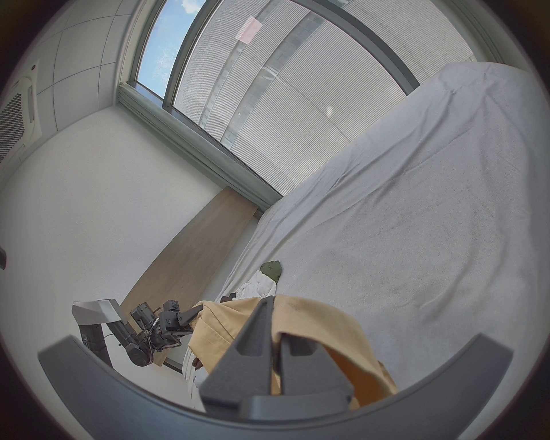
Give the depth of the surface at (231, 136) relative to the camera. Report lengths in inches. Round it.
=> 49 in or so.
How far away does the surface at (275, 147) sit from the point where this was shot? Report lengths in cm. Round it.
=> Depth: 120 cm.
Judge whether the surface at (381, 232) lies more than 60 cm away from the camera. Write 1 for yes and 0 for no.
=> 0
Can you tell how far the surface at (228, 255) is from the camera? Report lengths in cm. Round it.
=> Depth: 114 cm.
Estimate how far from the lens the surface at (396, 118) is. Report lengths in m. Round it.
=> Its depth is about 0.48 m.
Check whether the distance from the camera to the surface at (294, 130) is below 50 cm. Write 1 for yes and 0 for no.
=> 0
